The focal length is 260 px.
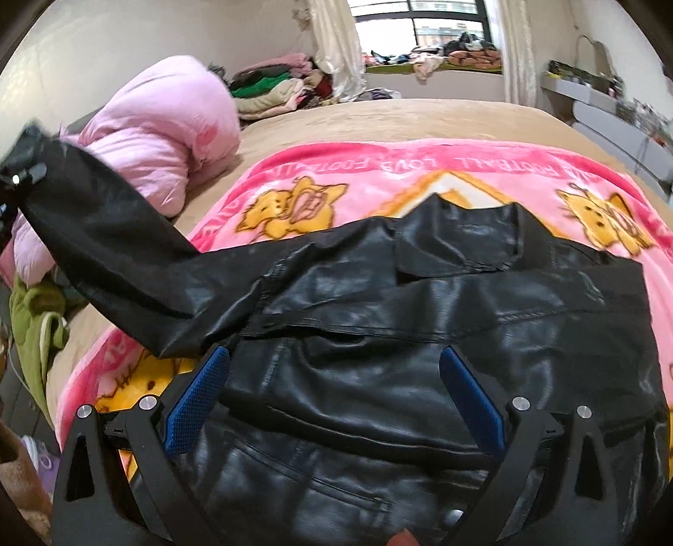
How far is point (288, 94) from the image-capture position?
156.0cm

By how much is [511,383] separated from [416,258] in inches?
6.06

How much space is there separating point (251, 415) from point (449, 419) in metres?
0.146

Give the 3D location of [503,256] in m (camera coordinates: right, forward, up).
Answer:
(0.180, 0.241, 0.018)

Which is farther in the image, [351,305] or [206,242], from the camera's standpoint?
[206,242]

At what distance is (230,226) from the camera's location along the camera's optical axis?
45.1cm

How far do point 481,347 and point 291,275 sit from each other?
7.69 inches

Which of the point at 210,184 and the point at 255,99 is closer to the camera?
the point at 210,184

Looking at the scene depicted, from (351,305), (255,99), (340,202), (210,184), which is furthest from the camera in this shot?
(255,99)

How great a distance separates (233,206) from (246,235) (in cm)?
14.2

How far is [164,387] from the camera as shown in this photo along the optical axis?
216 millimetres

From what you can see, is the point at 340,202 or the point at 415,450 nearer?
the point at 415,450

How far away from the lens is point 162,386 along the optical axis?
218 mm

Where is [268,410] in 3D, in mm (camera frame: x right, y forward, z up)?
(-49, 167, -100)

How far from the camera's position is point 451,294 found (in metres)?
0.204

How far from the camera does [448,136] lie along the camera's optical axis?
62.7cm

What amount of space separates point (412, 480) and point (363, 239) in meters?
0.246

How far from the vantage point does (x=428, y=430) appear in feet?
0.456

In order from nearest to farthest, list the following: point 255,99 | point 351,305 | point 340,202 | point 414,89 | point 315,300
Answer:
1. point 351,305
2. point 315,300
3. point 340,202
4. point 255,99
5. point 414,89

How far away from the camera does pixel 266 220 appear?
41.4cm

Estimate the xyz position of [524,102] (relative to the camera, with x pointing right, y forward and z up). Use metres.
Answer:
(1.797, 1.606, 1.632)

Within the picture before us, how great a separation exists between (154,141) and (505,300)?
0.753 m

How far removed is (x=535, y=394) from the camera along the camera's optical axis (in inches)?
4.78
